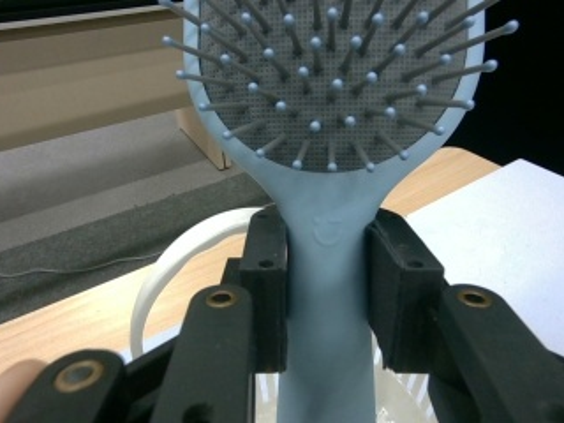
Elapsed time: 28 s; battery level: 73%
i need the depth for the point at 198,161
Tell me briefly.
Looks like 1.87 m.

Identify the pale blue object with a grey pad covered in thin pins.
It is a paddle hairbrush.

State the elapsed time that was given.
The elapsed time is 28 s.

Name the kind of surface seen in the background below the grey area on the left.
It is a light-coloured wooden surface, like a tabletop.

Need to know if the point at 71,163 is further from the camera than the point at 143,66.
yes

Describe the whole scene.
A black two-jawed gripper holds a pale blue paddle hairbrush upright by its handle, with its grey bristle pad facing the camera. Behind it are a light wooden surface, a curved white handle-like piece and a flat white area on the right. Grey and tan surfaces fill the upper left, and the upper right is dark.

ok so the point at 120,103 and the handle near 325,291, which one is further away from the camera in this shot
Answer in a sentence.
It's the point at 120,103.

